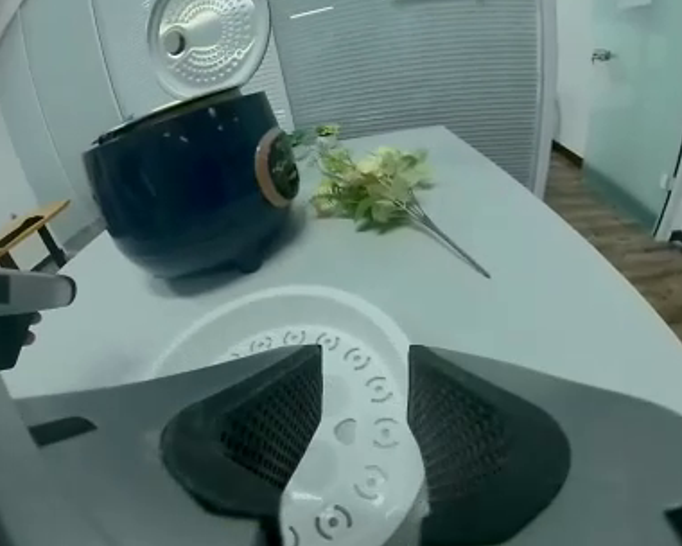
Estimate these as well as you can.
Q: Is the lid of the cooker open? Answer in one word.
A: Yes
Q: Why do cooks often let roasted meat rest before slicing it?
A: Resting helps the meat hold on to its juices when it is cut.
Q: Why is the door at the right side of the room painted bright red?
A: The door isn't red; it is a pale green.
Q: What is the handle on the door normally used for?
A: Opening and closing the door
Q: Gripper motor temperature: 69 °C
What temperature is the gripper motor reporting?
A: The gripper motor is reporting 69 °C.
Q: For this photo, is the point at pixel (340, 466) or the spot at pixel (157, 51) closer to the camera?
A: the point at pixel (340, 466)
